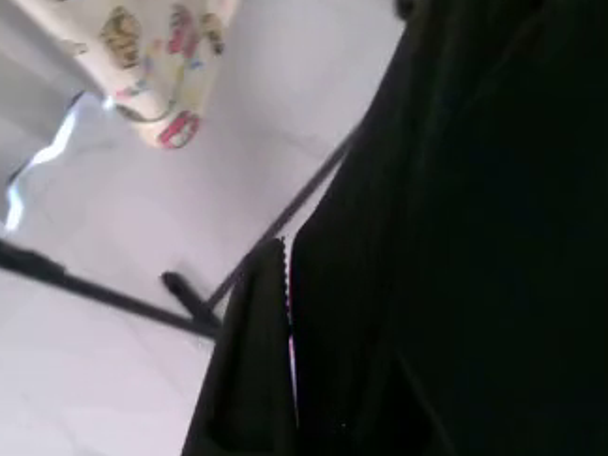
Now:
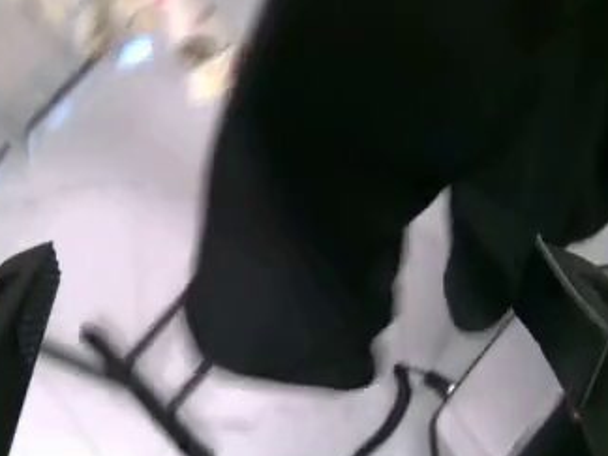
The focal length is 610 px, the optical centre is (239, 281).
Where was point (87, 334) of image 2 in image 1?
[169, 284]
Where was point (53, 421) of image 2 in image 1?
[141, 363]
